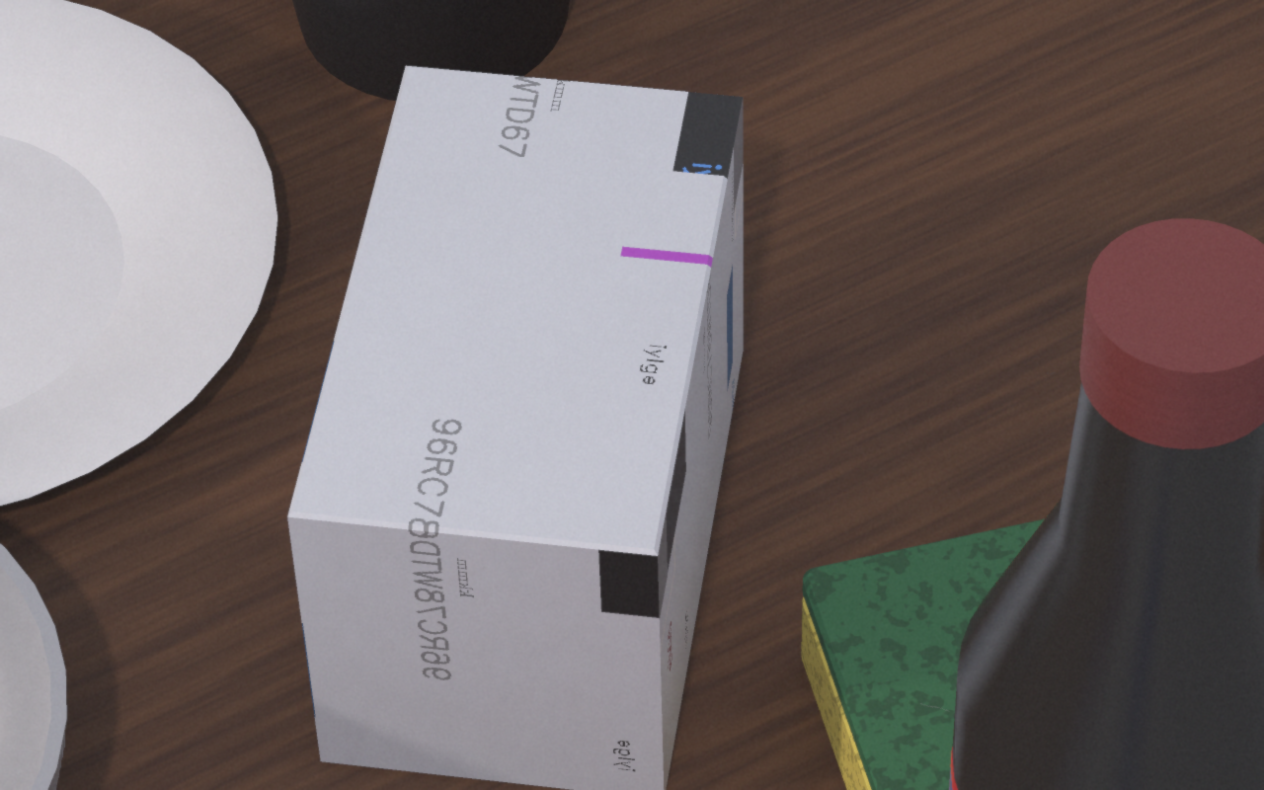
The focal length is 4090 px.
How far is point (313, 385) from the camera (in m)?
0.889
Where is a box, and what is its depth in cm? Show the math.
Pixel: (523, 432)
Edge pixels: (455, 775), (577, 82)
Size in pixels = sqrt((577 - 455)^2 + (775 - 82)^2) = 704 px
True size ≈ 14.3 cm
Depth = focal length * true size / size in pixels = 4090 * 14.3 / 704 = 83.1 cm
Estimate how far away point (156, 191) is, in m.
0.915
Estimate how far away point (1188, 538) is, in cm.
61.0
